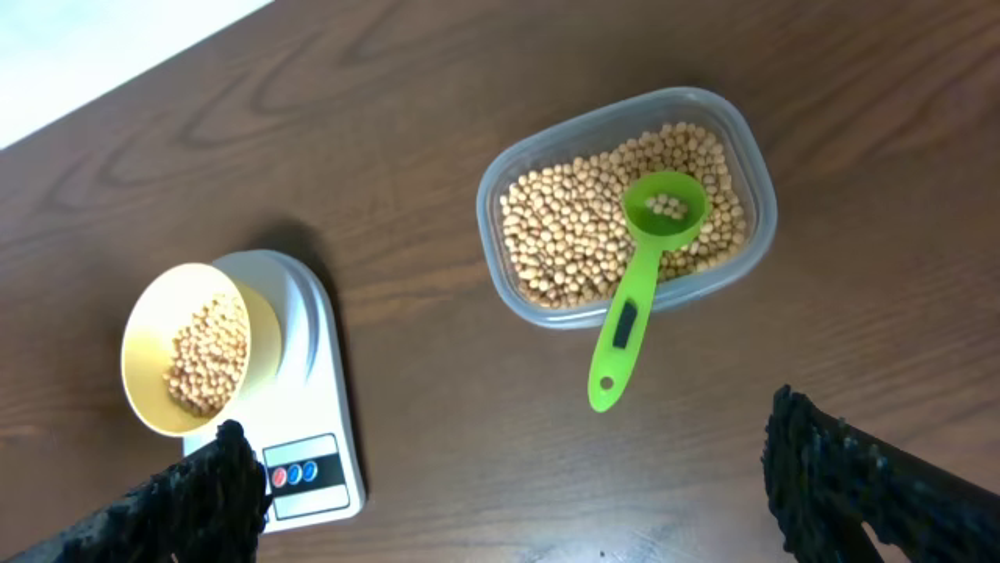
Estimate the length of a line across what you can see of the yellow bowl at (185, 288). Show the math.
True size ~ 12.2 cm
Edge pixels: (128, 399), (258, 294)
Apparent size = sqrt((258 - 128)**2 + (399 - 294)**2) = 167 px
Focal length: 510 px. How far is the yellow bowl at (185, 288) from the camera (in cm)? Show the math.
Distance = focal length * true size / apparent size = 510 * 12.2 / 167 = 37.3 cm
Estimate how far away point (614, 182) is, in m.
0.326
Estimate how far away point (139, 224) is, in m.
0.510
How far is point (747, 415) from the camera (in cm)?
31.2
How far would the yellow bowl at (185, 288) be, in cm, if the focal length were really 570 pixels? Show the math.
Distance = focal length * true size / apparent size = 570 * 12.2 / 167 = 41.6 cm
